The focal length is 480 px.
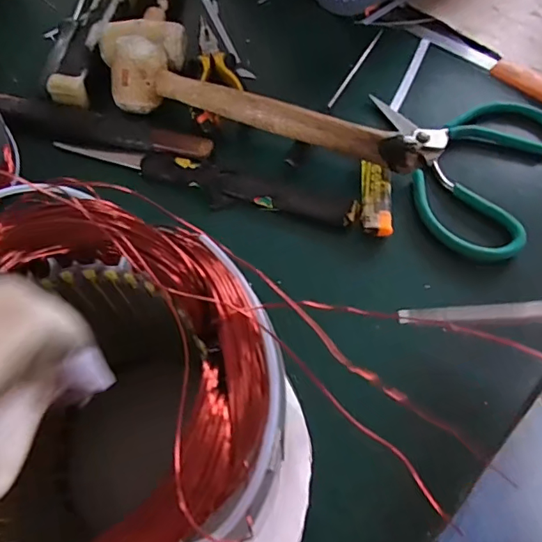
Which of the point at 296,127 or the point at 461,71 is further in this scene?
the point at 461,71

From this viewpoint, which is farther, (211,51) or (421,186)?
(211,51)

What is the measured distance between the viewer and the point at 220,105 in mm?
405

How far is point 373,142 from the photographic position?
374 mm

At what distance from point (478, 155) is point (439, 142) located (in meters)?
0.03

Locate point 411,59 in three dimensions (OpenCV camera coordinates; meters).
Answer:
(0.135, -0.203, 0.467)

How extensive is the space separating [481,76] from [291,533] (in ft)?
1.38

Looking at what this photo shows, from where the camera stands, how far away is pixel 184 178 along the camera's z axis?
39.5 cm

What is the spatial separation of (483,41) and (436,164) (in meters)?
0.19

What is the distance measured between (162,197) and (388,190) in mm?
183

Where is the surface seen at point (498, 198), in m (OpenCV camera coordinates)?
(0.182, -0.058, 0.387)

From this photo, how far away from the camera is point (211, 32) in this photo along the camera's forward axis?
476 mm

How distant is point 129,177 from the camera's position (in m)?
0.41

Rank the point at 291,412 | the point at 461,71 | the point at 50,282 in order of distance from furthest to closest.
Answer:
the point at 461,71
the point at 291,412
the point at 50,282

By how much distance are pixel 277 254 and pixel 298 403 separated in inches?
4.70

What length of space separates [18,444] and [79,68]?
1.312 feet

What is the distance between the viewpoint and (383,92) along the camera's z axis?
44.5cm

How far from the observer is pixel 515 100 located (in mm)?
427

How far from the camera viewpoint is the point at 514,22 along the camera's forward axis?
1.662ft

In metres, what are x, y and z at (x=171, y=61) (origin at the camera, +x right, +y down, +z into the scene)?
(-0.090, -0.190, 0.439)

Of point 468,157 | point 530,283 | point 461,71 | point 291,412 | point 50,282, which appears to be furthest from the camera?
point 461,71

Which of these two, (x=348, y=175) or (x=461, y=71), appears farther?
(x=461, y=71)

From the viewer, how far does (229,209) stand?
388 millimetres
